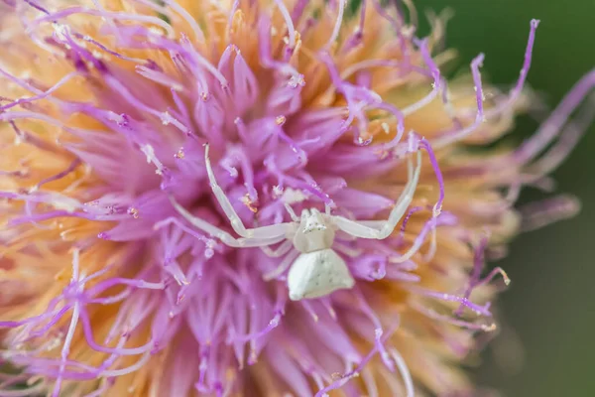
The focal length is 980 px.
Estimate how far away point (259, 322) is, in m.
0.070
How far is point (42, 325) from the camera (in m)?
0.070
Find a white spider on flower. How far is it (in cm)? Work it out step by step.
Position in the image: (306, 237)
Opposite edges: (174, 205), (416, 247)
Apparent size = √((416 − 174)² + (247 − 205)²) = 246 px
Physical size ≈ 1.7 cm
Depth = focal length × physical size / apparent size = 980 × 1.7 / 246 = 6.8 cm
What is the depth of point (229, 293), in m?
0.070
